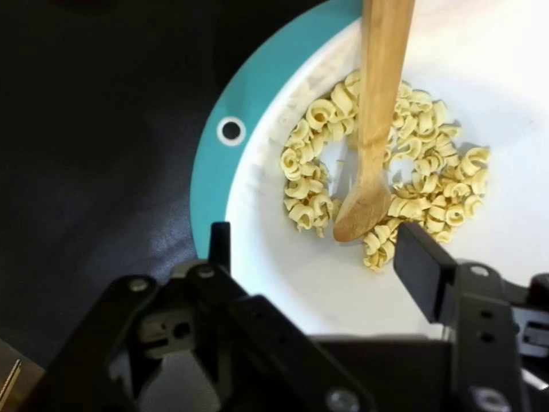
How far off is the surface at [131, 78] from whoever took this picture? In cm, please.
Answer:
34.8 cm
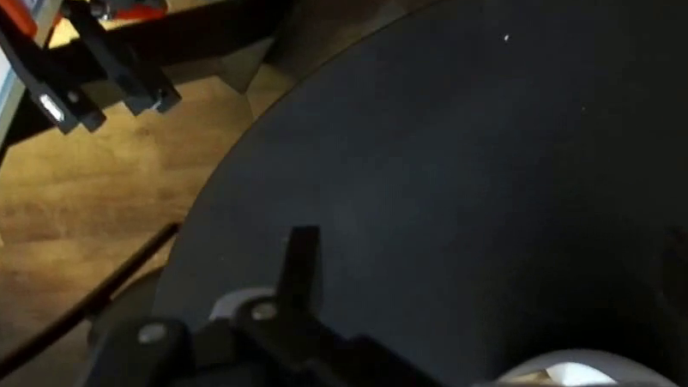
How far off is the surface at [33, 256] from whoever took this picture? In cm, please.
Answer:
177.2 cm
